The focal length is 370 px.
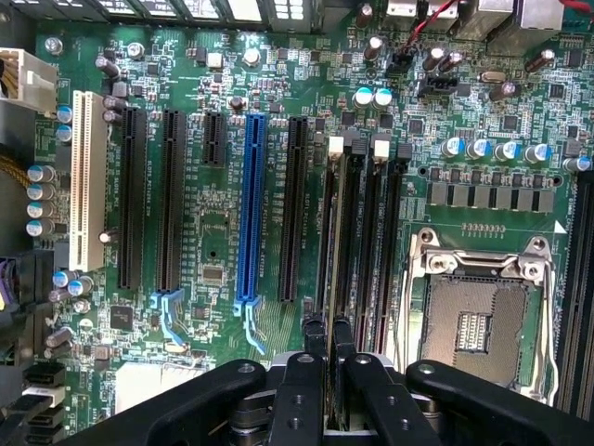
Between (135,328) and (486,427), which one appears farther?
(135,328)

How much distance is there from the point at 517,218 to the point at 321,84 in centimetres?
11.8

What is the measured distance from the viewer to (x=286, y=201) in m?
0.177

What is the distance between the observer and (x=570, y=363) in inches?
7.21

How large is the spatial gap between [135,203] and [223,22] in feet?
0.321

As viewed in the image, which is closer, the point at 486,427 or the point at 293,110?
the point at 486,427

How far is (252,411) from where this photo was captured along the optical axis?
3.82 inches

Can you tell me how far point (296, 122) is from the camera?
6.82 inches

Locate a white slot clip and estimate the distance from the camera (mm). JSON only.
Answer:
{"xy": [336, 145], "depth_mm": 164}

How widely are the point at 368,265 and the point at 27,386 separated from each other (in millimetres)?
190

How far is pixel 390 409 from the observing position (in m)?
0.081

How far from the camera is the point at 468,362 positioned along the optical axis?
184 mm

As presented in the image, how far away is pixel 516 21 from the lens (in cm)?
14.9

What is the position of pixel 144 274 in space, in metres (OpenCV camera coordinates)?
(-0.079, 0.025, 0.189)

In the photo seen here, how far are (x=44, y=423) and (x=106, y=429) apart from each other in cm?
16.1

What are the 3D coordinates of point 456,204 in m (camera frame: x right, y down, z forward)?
(0.077, -0.011, 0.176)

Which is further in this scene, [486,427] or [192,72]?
[192,72]

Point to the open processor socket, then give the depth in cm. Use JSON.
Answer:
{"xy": [478, 326], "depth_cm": 18.3}

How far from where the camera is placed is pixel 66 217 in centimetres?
18.8
